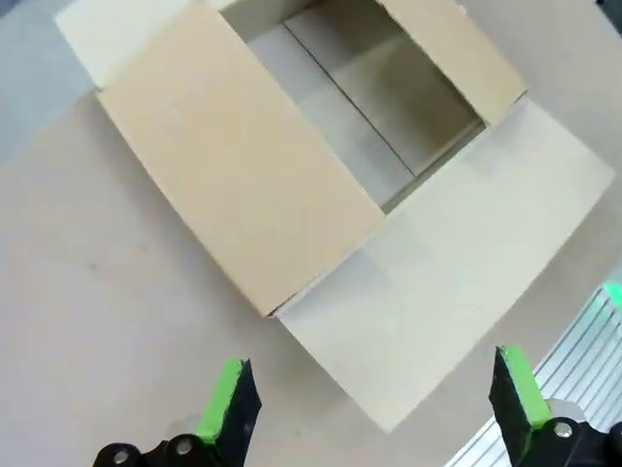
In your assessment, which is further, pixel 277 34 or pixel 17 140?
pixel 17 140

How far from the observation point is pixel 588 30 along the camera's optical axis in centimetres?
58.6

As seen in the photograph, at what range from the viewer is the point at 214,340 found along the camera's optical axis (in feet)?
1.41

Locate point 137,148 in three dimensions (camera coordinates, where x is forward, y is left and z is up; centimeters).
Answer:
(34.2, 14.4, 7.0)

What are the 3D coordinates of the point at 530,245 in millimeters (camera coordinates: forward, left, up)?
(356, -193, -11)

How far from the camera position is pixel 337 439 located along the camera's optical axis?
440mm

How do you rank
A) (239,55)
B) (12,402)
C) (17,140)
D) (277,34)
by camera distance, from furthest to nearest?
(17,140), (277,34), (12,402), (239,55)

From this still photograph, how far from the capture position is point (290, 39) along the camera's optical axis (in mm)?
486

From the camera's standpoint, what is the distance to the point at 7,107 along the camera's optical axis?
122.0 centimetres

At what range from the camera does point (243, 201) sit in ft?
1.09

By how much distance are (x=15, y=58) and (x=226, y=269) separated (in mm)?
1495

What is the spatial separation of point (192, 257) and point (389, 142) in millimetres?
251

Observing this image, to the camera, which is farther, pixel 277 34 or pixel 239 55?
pixel 277 34

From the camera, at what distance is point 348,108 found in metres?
0.49

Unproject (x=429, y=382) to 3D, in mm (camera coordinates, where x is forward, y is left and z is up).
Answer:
(319, -91, -116)

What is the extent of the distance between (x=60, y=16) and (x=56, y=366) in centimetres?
36.2

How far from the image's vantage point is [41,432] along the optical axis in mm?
384

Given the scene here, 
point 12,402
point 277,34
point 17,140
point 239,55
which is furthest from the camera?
point 17,140

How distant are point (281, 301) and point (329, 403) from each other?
173 mm

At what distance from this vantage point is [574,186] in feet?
1.23

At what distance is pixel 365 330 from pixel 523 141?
245 millimetres

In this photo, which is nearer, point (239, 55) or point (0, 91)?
point (239, 55)

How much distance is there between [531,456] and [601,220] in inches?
23.55
